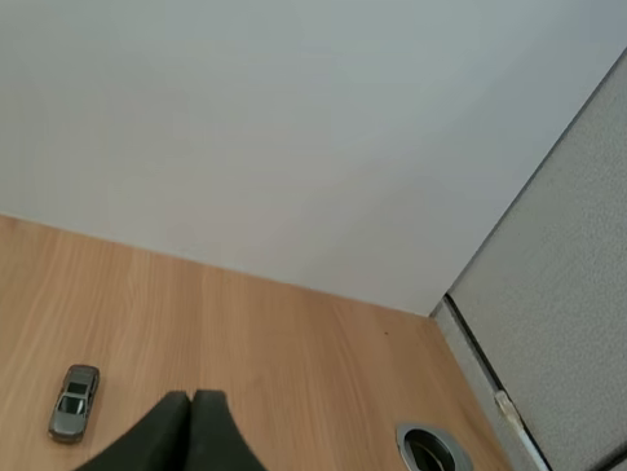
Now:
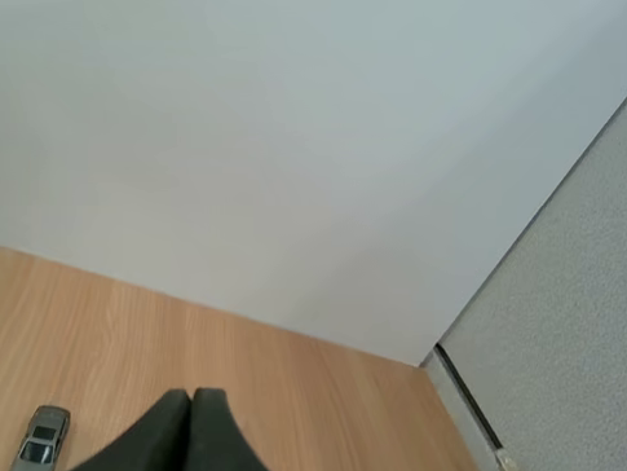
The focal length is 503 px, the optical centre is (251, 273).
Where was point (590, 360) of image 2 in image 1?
[586, 306]
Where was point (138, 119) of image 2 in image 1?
[145, 96]
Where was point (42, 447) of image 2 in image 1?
[76, 400]
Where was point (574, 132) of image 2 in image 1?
[576, 81]
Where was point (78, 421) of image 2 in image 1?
[107, 376]
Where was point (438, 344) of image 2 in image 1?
[447, 294]
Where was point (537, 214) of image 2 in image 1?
[540, 164]
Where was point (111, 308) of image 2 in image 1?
[132, 274]
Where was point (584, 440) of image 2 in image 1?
[578, 381]
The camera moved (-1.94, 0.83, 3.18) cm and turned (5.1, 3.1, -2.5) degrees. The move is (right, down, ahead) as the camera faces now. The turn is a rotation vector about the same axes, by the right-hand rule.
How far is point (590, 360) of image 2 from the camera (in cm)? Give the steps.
Same point in image 1: (586, 306)
Lens distortion: small
Without the rotation = (586, 306) rotated by (-5.1, -3.1, 2.5) degrees = (549, 363)
Shift in x = 549 − 590 = -41 px
Pixels from centre = 549 − 251 = 298 px
Depth = (focal length × move right − pixels from centre × move ahead) ÷ shift = (503 × (-1.94) − 298 × 3.18) ÷ (-41) = (-975.82 − 947.64) ÷ (-41) = -1923.46 ÷ (-41) = 46.9 cm
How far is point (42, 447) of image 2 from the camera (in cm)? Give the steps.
Same point in image 1: (76, 400)
Lens distortion: small
Without the rotation = (76, 400) rotated by (-5.1, -3.1, 2.5) degrees = (33, 443)
Shift in x = 33 − 42 = -9 px, too small to triangulate
Depth by eye ≈ 33.3 cm
